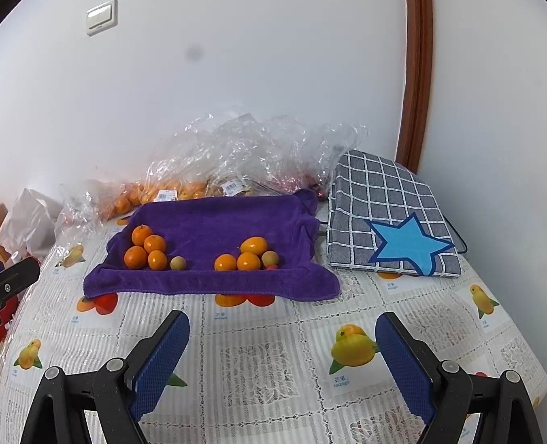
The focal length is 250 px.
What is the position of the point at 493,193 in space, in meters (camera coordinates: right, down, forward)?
(0.463, -0.076, 0.373)

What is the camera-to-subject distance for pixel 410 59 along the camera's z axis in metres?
0.496

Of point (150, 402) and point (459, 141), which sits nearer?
point (150, 402)

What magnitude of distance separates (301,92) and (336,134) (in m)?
0.159

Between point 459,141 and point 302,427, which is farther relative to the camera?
point 459,141

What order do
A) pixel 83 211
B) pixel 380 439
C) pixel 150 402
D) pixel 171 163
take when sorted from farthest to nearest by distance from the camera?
pixel 171 163 > pixel 83 211 > pixel 380 439 > pixel 150 402

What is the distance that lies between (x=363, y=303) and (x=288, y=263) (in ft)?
0.422

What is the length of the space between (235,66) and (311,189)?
34.7cm

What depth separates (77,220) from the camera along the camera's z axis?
0.435 metres

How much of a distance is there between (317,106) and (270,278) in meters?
0.470

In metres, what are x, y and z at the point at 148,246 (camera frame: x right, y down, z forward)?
(-0.209, 0.036, 0.379)

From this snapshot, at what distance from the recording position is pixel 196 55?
474mm

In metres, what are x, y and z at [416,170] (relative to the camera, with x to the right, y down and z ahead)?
(0.418, -0.160, 0.640)

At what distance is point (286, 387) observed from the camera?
0.719 ft

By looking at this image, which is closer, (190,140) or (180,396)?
(180,396)

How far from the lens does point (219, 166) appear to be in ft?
1.843

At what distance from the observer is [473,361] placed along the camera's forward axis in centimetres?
20.4

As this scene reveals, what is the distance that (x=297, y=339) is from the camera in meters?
0.272

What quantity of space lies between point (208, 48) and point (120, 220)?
1.478ft

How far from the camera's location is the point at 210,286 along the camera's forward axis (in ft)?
1.074

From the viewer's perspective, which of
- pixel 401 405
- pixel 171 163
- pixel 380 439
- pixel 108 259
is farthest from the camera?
pixel 171 163

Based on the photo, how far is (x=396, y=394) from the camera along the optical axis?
0.197 metres

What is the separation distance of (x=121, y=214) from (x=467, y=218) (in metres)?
0.829
